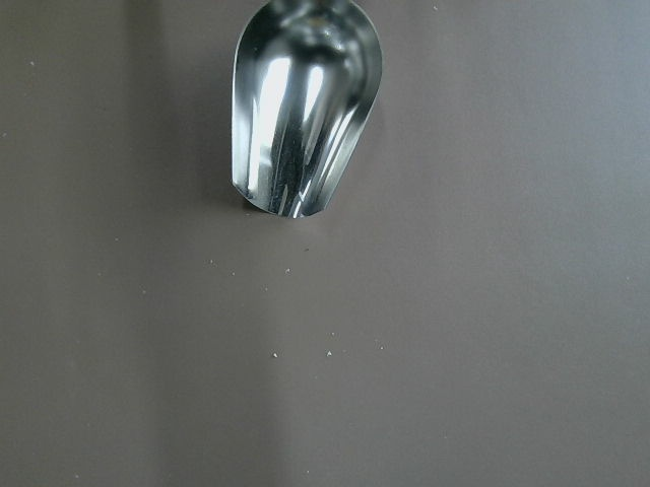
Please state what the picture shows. The picture shows a polished metal scoop over a smooth, greyish-brown surface dotted with tiny pale specks.
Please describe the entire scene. A shiny metal scoop extends into view from the top edge, above a plain, greyish-brown surface. Small pale specks are scattered across the surface, and the right side appears brighter from reflected light.
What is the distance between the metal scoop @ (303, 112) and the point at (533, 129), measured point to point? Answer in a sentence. I get 6.5 inches.
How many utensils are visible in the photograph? One utensil is visible.
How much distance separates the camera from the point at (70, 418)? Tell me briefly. Depth: 13.5 inches.
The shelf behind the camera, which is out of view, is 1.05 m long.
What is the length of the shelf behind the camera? It is 1.05 m.
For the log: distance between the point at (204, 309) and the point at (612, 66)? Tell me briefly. Around 13.5 inches.
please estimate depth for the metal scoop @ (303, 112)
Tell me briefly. Around 12.4 inches.
